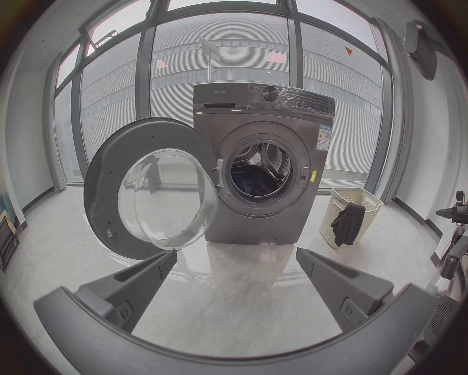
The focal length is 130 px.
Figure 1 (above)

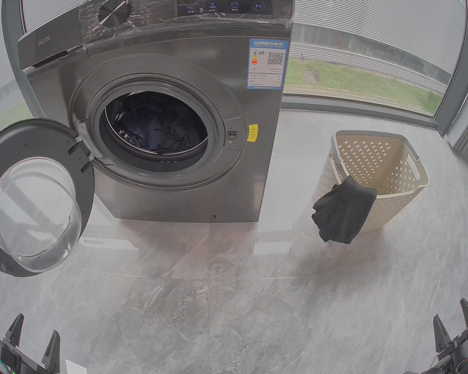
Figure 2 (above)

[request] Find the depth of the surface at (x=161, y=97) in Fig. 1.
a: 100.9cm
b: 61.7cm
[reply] a
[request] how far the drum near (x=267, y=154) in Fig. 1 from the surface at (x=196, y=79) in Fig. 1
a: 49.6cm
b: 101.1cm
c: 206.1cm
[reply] b
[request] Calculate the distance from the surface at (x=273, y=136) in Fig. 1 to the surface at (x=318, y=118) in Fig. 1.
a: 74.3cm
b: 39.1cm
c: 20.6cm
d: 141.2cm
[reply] c
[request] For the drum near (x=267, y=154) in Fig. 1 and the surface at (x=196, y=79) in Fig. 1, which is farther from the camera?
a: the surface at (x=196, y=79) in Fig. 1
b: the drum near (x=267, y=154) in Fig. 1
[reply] a
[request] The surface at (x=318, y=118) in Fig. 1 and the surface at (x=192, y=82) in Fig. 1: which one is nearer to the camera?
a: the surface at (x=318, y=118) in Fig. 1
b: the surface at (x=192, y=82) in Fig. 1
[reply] a
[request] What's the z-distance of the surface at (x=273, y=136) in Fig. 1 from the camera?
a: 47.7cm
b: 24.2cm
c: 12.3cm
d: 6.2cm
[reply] a
